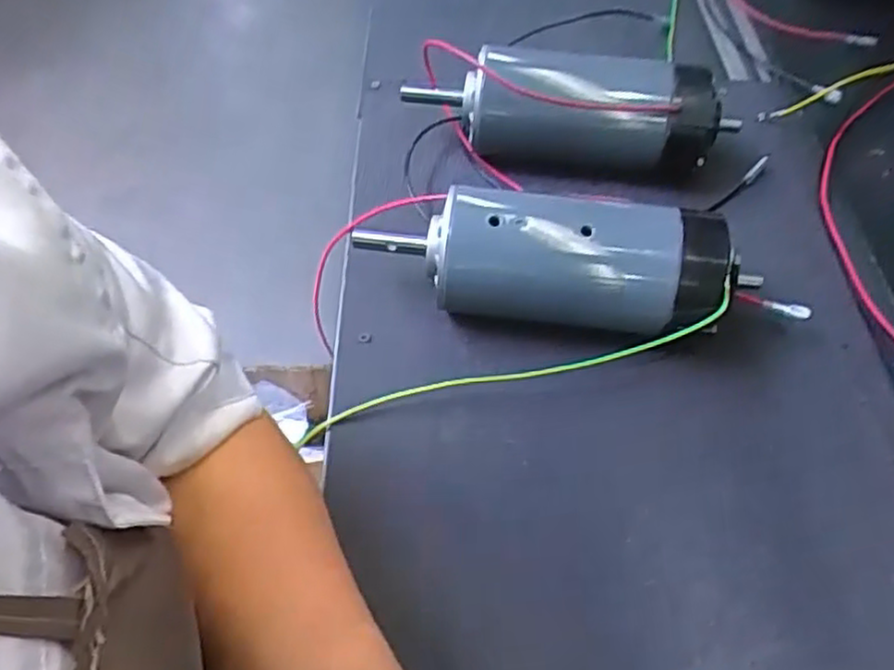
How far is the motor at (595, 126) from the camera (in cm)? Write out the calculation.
Endpoints: (398, 94), (741, 124)
Physical size: about 23.4 cm
Size in pixels = sqrt((741 - 398)^2 + (124 - 94)^2) = 344 px
Focal length: about 740 px
Depth = focal length * physical size / size in pixels = 740 * 23.4 / 344 = 50.3 cm
